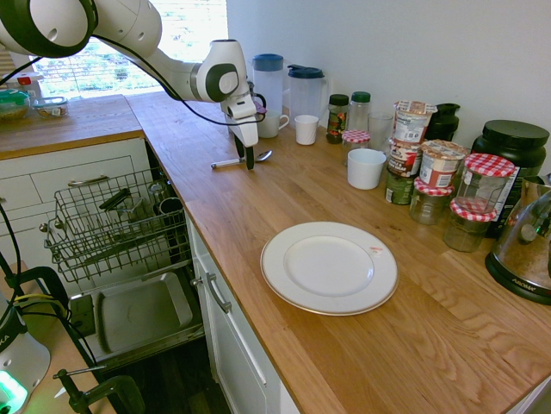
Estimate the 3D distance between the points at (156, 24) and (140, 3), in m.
0.041
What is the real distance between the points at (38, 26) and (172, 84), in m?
0.407
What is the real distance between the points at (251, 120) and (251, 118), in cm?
0.5
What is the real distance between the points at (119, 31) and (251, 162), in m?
0.492
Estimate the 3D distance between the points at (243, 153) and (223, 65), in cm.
31.8
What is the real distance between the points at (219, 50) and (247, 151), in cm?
26.8
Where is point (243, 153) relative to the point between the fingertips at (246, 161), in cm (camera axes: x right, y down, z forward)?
-1.3, -3.1, 2.4
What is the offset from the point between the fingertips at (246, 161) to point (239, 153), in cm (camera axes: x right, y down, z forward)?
-2.3, -3.0, 2.0
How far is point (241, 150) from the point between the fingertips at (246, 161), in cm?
4.5
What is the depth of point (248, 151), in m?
0.938
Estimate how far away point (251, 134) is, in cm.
86.9
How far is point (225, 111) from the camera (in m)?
0.881
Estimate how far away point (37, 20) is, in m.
0.397
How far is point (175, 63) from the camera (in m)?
0.796
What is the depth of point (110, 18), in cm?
52.2
